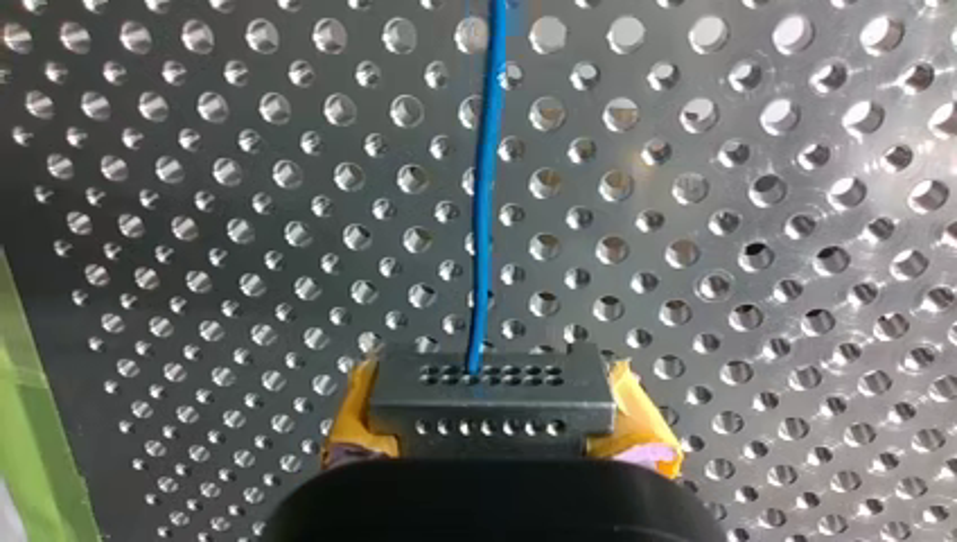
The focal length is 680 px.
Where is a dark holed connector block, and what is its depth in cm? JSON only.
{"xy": [522, 409], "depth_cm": 11.4}
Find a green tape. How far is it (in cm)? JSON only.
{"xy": [37, 468], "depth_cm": 30.3}
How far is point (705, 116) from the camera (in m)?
0.180
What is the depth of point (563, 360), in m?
0.127
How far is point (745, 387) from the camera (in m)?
0.216
